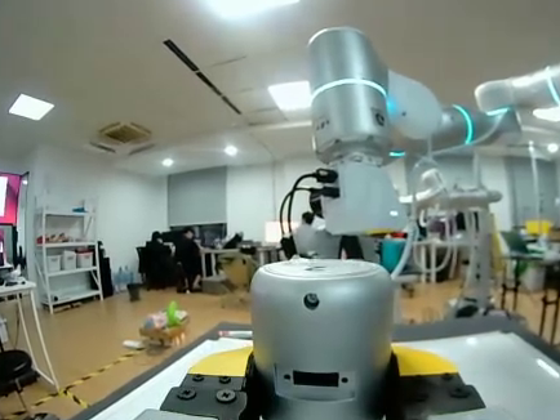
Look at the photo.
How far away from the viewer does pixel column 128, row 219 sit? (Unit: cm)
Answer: 487.3 cm.
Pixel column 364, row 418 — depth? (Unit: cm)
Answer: 6.5 cm.
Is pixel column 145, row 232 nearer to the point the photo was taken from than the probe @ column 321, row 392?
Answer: Nope.
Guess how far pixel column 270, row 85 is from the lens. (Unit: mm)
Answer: 2901 mm.
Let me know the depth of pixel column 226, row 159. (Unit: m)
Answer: 5.153 m.
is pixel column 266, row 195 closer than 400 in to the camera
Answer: Yep.
